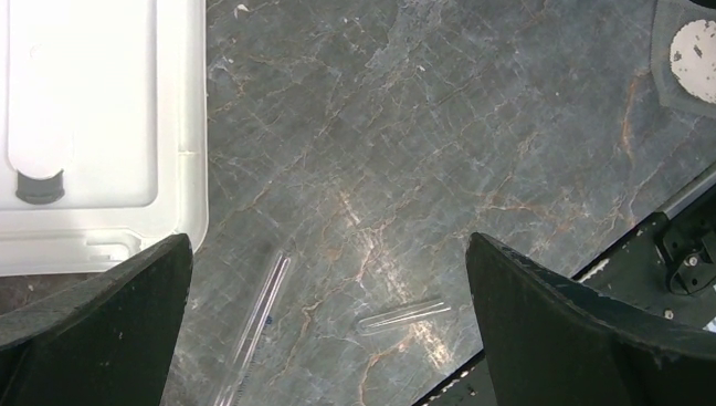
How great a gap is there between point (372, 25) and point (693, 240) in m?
0.354

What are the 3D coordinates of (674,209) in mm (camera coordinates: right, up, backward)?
(298, -6, -462)

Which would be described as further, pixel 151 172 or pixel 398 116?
pixel 398 116

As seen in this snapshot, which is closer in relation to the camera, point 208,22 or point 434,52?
point 208,22

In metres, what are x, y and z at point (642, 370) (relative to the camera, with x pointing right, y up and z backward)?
(0.039, -0.023, -0.067)

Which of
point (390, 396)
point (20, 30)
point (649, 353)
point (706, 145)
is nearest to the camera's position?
point (649, 353)

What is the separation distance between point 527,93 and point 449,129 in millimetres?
84

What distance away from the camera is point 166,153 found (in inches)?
12.74

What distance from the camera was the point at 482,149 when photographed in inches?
15.96

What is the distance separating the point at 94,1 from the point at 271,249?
21.4cm

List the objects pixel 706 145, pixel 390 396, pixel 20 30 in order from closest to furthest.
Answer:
1. pixel 20 30
2. pixel 390 396
3. pixel 706 145

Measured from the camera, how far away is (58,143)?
1.013ft

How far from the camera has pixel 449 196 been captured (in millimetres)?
395

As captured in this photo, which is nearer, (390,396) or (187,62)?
(187,62)

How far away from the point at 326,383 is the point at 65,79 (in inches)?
11.25

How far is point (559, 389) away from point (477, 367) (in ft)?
1.079

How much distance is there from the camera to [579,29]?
437 millimetres

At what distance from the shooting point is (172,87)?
0.325 meters

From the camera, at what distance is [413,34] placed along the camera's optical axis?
390 mm

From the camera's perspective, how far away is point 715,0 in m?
0.271

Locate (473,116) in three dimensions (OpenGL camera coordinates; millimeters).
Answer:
(97, 73, -404)

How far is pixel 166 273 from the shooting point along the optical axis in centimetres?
12.3

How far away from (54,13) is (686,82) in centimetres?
54.9
